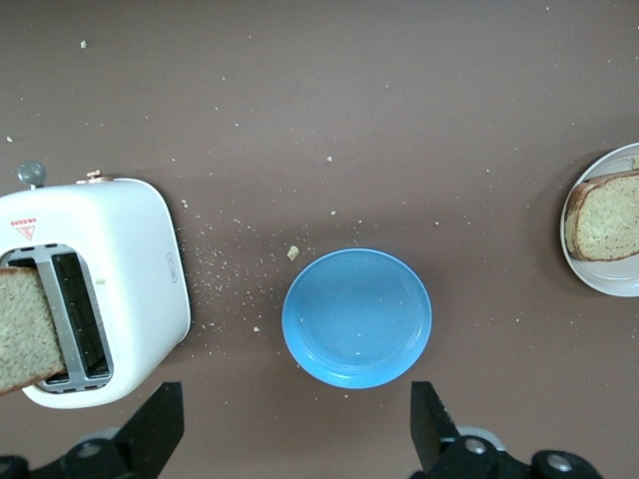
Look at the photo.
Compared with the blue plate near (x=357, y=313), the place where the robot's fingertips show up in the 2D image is lower.
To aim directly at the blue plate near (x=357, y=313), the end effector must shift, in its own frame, down.
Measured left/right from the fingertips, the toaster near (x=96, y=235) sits 20 centimeters left.
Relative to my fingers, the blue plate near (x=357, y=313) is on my right.
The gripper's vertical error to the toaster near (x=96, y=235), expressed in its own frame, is 5 centimeters up.
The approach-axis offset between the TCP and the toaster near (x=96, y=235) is 20 centimeters.
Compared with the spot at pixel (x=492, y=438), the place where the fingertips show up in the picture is higher.
